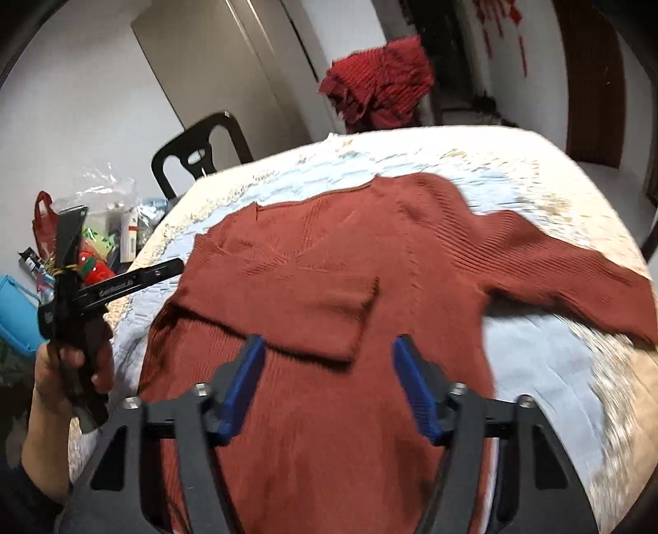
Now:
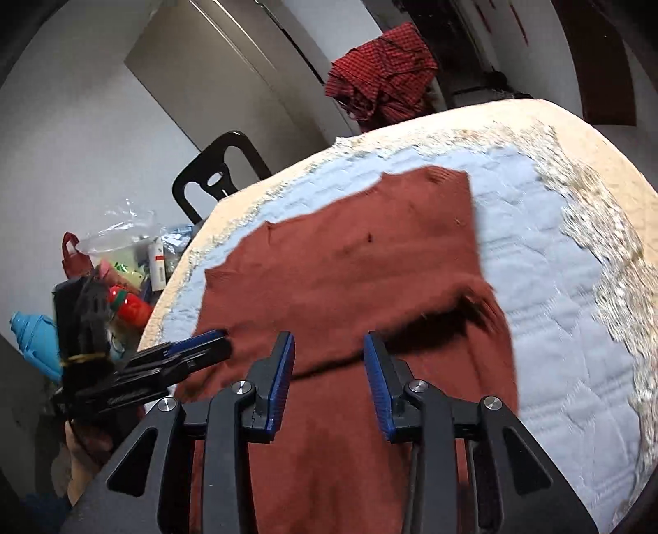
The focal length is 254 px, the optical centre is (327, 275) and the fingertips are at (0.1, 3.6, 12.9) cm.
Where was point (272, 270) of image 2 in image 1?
[259, 250]
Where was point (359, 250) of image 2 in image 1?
[348, 241]
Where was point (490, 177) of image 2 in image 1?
[474, 193]
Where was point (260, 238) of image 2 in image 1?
[247, 217]
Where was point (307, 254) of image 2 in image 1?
[294, 238]
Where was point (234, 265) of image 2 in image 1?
[218, 240]
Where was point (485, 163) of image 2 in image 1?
[471, 180]
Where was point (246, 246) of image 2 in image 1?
[232, 223]
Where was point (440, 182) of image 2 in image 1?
[432, 190]
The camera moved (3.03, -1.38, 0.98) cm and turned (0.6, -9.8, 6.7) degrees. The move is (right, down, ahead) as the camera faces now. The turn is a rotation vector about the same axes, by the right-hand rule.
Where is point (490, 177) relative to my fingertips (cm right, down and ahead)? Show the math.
In image 1: (474, 193)
Lens distortion: too large to triangulate
Depth by eye ≈ 20.2 cm
Right of the camera ≈ 16.5 cm
Down from the camera ≈ -9.9 cm
From the fingertips = (right, down, depth) − fingertips = (16.5, -9.9, 20.2) − (0.1, 3.6, 12.9) = (16.4, -13.5, 7.3) cm
Between the fingers? no
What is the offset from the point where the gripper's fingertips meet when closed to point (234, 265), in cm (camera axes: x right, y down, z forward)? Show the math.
In image 1: (218, 240)
Lens distortion: too large to triangulate
Depth by eye ≈ 33.7 cm
Right of the camera ≈ -12.9 cm
Down from the camera ≈ -1.5 cm
From the fingertips = (right, down, depth) − fingertips = (-12.9, -1.5, 33.7) − (0.1, 3.6, 12.9) = (-13.0, -5.1, 20.8) cm
Between the fingers? no
